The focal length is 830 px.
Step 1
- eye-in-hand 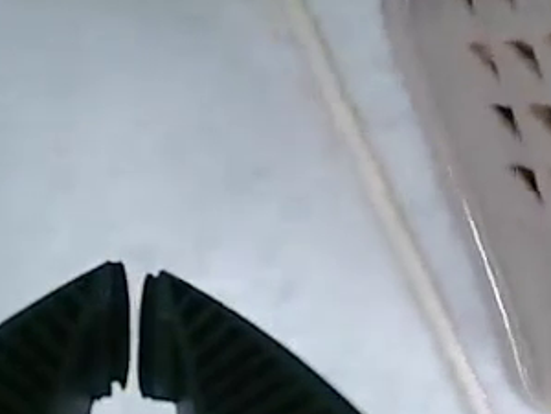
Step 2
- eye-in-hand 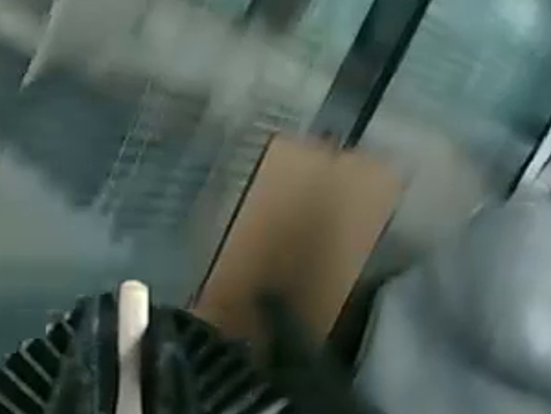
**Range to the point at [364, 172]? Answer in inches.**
48.7

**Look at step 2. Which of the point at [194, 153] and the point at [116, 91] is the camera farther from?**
point at [194, 153]

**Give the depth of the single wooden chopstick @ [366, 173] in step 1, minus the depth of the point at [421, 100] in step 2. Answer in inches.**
-44.7

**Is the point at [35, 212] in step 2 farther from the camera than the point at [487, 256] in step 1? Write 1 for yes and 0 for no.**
1

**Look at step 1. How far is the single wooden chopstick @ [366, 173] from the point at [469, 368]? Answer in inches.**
2.6

